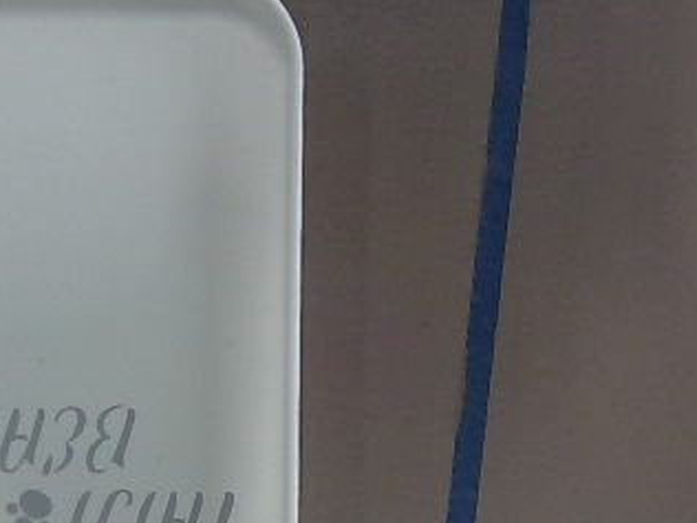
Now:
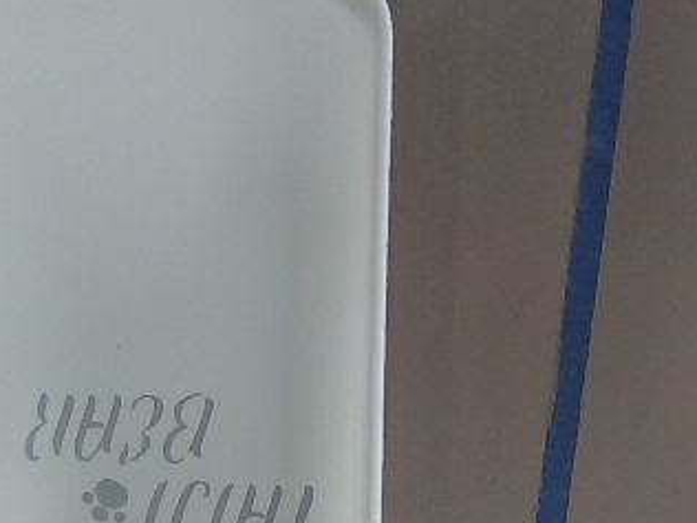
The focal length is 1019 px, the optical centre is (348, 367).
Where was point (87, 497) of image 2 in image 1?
[11, 508]
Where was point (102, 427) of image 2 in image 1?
[26, 439]
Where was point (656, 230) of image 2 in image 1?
[553, 245]
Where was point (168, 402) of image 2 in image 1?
[91, 414]
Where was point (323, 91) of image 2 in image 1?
[237, 114]
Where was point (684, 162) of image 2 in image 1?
[578, 181]
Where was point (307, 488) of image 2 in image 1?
[227, 495]
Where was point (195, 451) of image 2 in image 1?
[118, 461]
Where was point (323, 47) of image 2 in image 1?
[237, 72]
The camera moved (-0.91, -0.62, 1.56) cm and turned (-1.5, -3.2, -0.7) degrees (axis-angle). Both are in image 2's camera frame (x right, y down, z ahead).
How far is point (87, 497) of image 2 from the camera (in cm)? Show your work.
Same point in image 1: (11, 508)
Lens distortion: small
Corrected for the turn = (11, 508) rotated by (1.5, 3.2, 0.7) degrees = (73, 475)
Shift in y = 475 - 497 = -22 px
Pixels from centre = 475 - 367 = 108 px
Depth = (focal length × move down - pixels from centre × move ahead) / shift = (1019 × (-0.62) - 108 × 1.56) / (-22) = (-631.78 - 168.48) / (-22) = -800.26 / (-22) = 36.4 cm
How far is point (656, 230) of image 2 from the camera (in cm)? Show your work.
Same point in image 1: (553, 245)
Lens distortion: small
Corrected for the turn = (553, 245) rotated by (1.5, 3.2, 0.7) degrees = (615, 219)
Shift in x = 615 - 656 = -41 px
Pixels from centre = 615 - 348 = 267 px
Depth = (focal length × move right - pixels from centre × move ahead) / shift = (1019 × (-0.91) - 267 × 1.56) / (-41) = (-927.29 - 416.52) / (-41) = -1343.81 / (-41) = 32.8 cm
